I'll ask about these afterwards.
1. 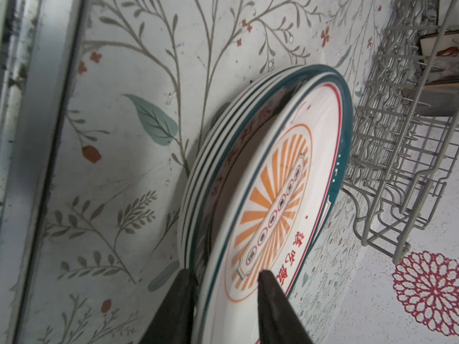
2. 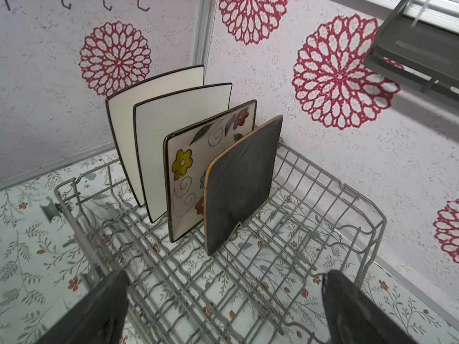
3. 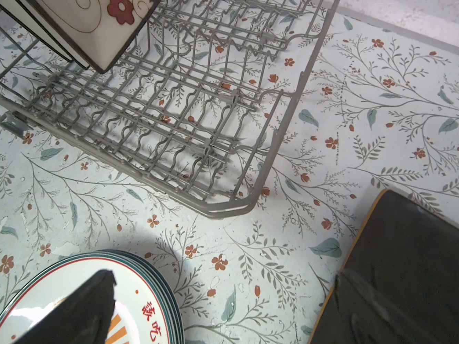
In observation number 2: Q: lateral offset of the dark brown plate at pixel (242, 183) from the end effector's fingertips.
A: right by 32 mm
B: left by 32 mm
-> A
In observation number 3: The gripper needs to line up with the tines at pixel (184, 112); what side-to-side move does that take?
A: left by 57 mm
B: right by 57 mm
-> A
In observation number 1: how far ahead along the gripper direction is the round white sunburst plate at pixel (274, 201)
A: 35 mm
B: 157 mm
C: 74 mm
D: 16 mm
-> C
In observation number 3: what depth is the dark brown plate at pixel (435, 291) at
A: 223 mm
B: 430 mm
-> A
